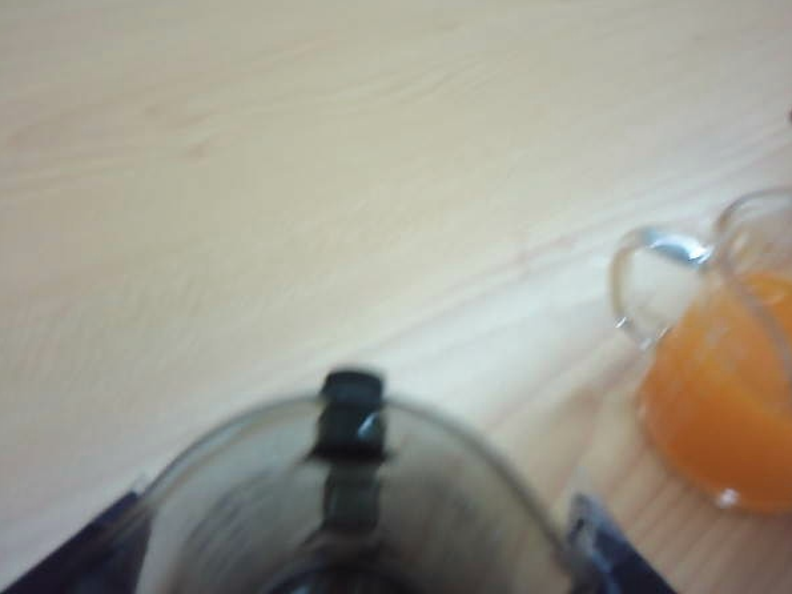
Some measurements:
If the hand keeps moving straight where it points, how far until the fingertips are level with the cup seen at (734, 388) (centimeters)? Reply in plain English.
The approach-axis offset between the TCP and the cup seen at (734, 388) is 3.9 centimeters.
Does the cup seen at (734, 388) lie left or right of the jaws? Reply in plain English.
Compared with the jaws, the cup seen at (734, 388) is off to the right.
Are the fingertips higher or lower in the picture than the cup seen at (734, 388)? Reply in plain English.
The fingertips are lower in the picture.
